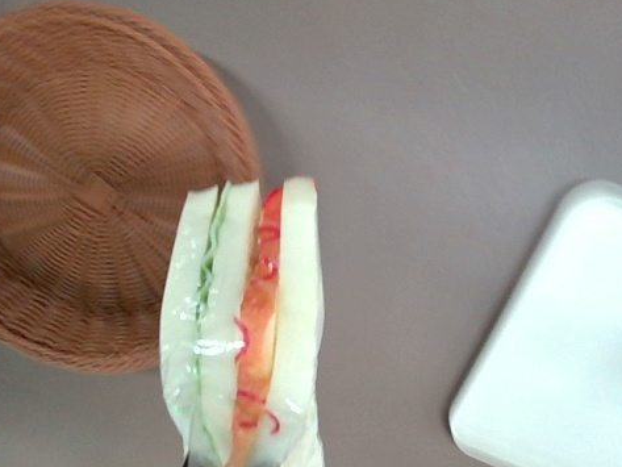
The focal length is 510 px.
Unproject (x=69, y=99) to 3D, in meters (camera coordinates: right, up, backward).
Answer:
(-0.204, 0.113, -0.432)

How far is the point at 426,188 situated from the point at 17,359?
42.1cm

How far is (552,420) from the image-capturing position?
0.466 meters

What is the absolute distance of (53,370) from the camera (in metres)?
0.487

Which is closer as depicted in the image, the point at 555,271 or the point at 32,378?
the point at 555,271

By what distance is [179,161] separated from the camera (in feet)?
1.421

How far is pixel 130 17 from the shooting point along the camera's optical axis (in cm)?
37.9

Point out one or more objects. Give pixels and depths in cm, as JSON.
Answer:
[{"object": "sandwich", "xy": [239, 349], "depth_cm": 12.7}, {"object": "basket", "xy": [66, 178], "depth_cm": 44.2}]

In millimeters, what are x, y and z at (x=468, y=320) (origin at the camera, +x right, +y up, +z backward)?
(142, -78, -457)

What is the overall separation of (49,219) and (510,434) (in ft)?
1.529

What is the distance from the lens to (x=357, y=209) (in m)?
0.447

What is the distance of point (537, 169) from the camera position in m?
0.433

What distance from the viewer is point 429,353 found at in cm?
46.4

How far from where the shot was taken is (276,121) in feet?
1.440

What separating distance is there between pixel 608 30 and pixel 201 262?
1.367 feet

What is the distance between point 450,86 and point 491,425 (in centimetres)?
30.8

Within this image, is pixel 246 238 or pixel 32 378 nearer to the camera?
pixel 246 238

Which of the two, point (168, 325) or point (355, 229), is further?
point (355, 229)
